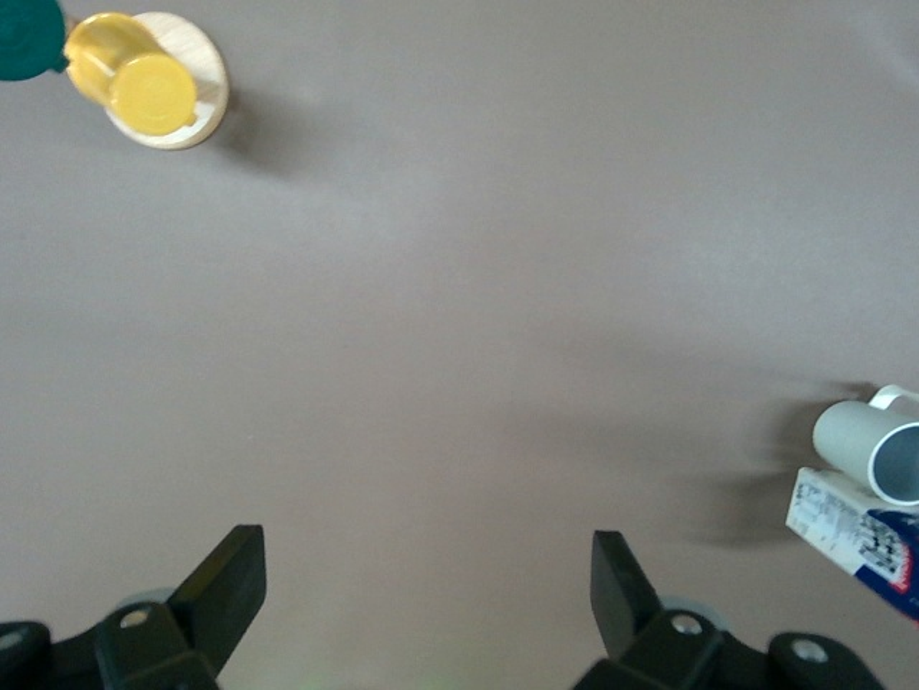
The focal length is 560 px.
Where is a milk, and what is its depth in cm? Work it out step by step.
Location: (859, 526)
Edge pixels: (842, 570), (889, 505)
Apparent size = sqrt((889 - 842)**2 + (570 - 505)**2) = 80 px
Actual size ~ 8.0 cm
Distance from the camera = focal length * actual size / apparent size = 560 * 8.0 / 80 = 56.0 cm
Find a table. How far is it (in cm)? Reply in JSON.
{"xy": [428, 575], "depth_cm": 65.9}
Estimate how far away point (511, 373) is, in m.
0.618
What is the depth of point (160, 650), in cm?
9.2
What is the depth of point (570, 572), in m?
0.655
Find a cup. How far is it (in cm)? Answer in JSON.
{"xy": [869, 442], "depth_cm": 53.9}
